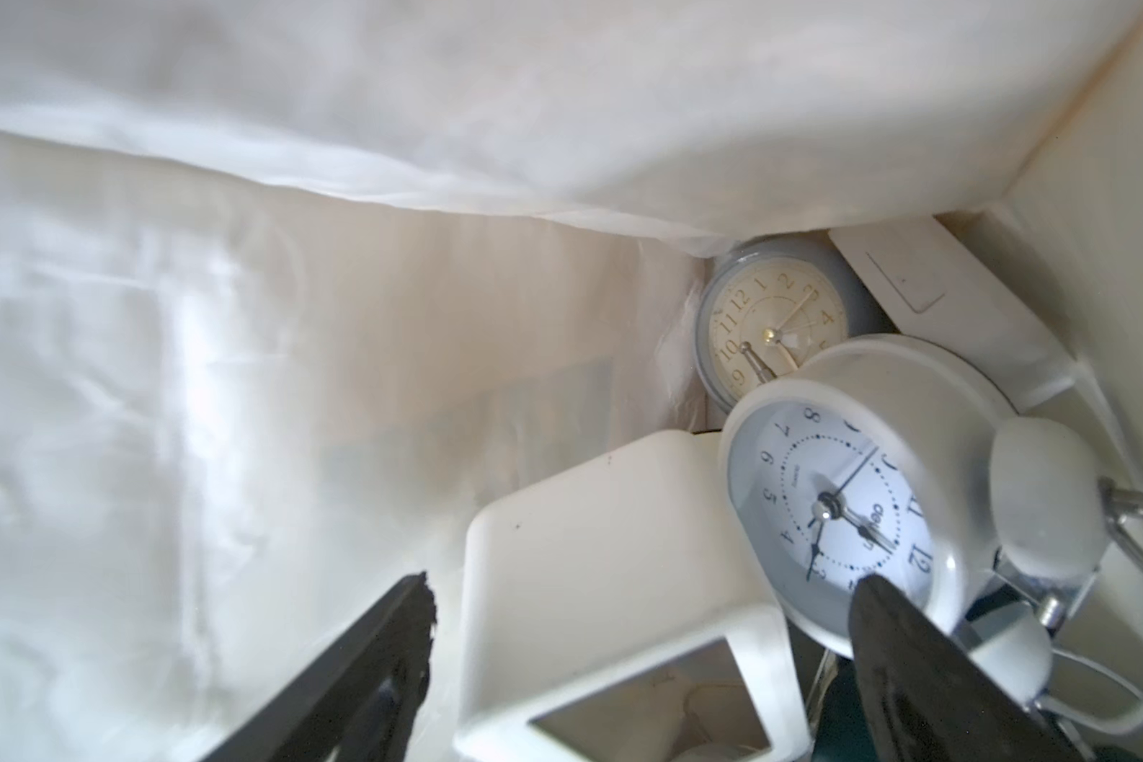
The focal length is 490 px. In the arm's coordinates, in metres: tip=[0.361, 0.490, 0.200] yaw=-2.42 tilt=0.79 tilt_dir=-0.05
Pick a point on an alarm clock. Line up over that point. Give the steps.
Alarm clock: pixel (841, 497)
Spot straight below the gripper: (781, 510)
Offset right in the image ≈ 0.019 m
Offset up in the image ≈ 0.006 m
Image right, in the arm's axes = (cos(yaw), sin(yaw)) = (cos(-2.42), sin(-2.42)) = (-0.751, -0.661)
Image up, in the arm's axes = (-sin(yaw), cos(yaw)) = (0.661, -0.751)
Move = offset right * image right + offset up * image up = 0.019 * (-0.751, -0.661) + 0.006 * (0.661, -0.751) = (-0.010, -0.017) m
Goal = tip + move = (0.361, 0.490) + (-0.010, -0.017) = (0.351, 0.473) m
Length of the move = sqrt((-0.010)^2 + (-0.017)^2) = 0.01972 m
Lined up already (within 0.02 m)? 0.01972 < 0.02, so yes
